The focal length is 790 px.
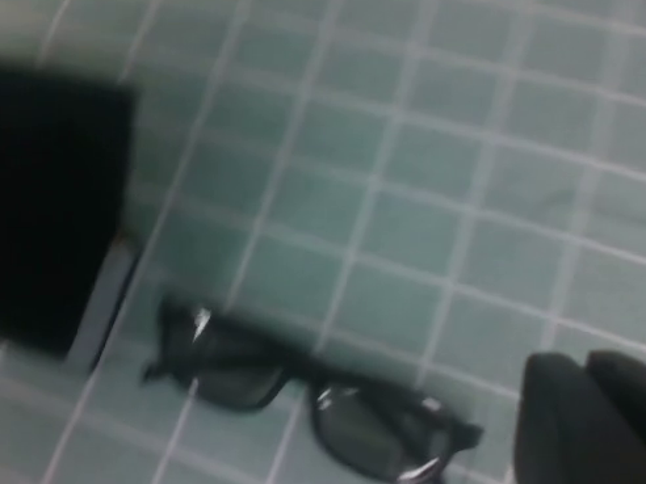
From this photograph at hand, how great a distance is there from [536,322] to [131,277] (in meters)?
0.199

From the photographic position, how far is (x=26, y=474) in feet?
1.205

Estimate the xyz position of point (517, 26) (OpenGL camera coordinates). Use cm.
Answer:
(10.5, 11.6, -44.3)

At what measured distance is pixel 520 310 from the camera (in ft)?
1.261

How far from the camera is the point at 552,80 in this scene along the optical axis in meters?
0.429

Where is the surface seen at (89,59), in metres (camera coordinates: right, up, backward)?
(-0.134, 0.105, -0.459)

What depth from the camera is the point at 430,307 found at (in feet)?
1.272

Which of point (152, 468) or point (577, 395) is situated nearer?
point (577, 395)

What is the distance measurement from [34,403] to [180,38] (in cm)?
21.8

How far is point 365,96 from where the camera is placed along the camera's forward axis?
434 millimetres

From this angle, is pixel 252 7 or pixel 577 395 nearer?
pixel 577 395

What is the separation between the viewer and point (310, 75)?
441 millimetres

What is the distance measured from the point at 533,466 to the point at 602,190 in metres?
0.316

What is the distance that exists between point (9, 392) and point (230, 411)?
0.359 feet

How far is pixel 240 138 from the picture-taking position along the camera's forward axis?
1.408 ft

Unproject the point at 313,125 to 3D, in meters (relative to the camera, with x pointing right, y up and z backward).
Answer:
(-0.005, 0.063, -0.429)

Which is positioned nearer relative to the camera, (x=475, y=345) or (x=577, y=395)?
(x=577, y=395)

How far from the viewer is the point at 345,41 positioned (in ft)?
1.470

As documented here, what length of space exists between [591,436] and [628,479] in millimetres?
15

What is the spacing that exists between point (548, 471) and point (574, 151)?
1.092 feet

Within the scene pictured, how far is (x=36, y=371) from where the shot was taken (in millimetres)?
387
